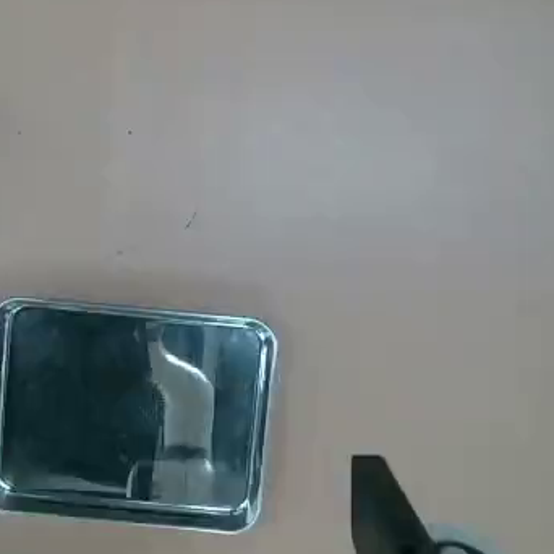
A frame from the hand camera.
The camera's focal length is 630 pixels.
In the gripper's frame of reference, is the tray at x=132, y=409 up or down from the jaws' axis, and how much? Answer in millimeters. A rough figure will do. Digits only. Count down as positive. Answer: +151
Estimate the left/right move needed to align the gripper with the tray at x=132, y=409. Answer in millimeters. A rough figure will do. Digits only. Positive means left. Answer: +62
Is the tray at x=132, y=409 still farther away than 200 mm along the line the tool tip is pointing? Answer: Yes.
